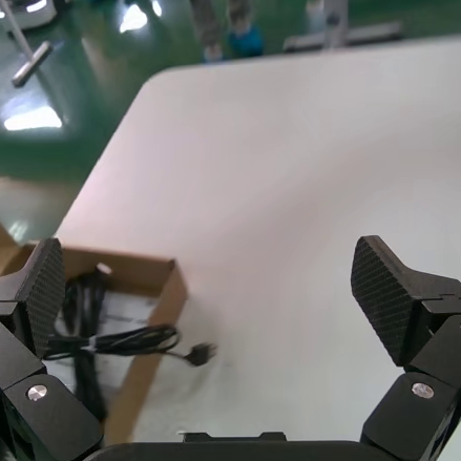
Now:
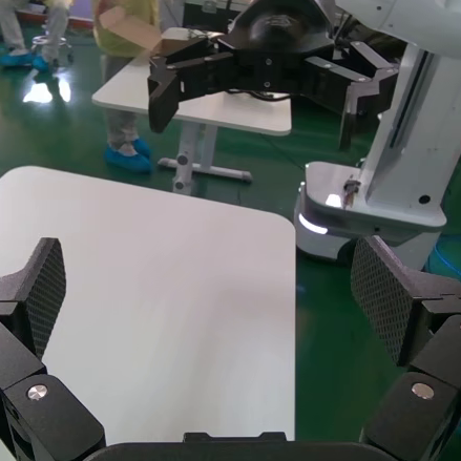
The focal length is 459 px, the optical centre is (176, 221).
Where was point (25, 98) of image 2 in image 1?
[121, 27]
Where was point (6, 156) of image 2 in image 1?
[121, 94]
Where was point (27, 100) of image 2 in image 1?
[124, 29]
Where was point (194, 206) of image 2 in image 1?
[393, 57]
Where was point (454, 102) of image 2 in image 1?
out of view
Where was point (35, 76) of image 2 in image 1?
out of view
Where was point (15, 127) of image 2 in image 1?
[120, 62]
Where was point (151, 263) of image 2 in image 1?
[365, 143]
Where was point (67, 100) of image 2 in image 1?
[162, 16]
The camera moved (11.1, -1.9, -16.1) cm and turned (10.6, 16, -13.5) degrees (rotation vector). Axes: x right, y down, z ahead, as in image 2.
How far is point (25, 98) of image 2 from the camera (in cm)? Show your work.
In image 1: (121, 27)
Lens distortion: small
Corrected for the turn = (121, 27) rotated by (-10.6, -16, 13.5) degrees = (30, 90)
Disparity in y = 90 − 98 = -8 px, too small to triangulate
Depth by eye ≈ 321.0 cm
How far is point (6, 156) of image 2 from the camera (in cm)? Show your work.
In image 1: (121, 94)
Lens distortion: small
Corrected for the turn = (121, 94) rotated by (-10.6, -16, 13.5) degrees = (12, 151)
Disparity in x = 12 − 6 = 6 px, too small to triangulate
Depth by eye ≈ 250.8 cm
